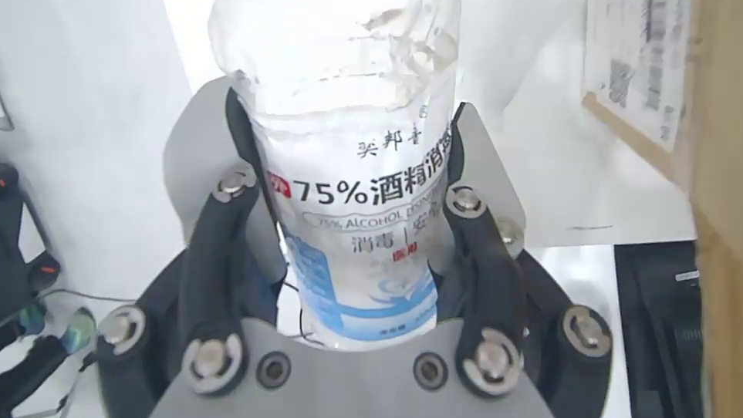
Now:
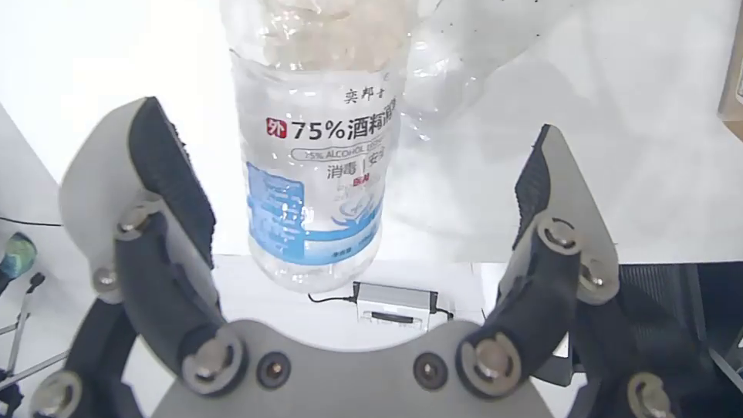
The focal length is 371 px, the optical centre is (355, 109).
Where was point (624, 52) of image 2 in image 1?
[579, 93]
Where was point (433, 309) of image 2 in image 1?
hidden
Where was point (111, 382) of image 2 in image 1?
on the gripper
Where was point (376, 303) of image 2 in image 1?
hidden
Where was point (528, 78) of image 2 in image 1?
[529, 110]
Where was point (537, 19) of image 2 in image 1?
[528, 78]
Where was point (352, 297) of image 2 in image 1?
hidden
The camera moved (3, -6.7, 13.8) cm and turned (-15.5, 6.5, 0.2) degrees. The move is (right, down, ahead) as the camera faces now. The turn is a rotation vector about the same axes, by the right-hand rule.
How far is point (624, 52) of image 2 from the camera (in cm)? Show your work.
In image 1: (579, 93)
Lens distortion: too large to triangulate
Estimated depth ≈ 15.1 cm
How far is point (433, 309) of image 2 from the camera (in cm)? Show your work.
In image 1: hidden, so can't triangulate
Estimated depth ≈ 116.2 cm
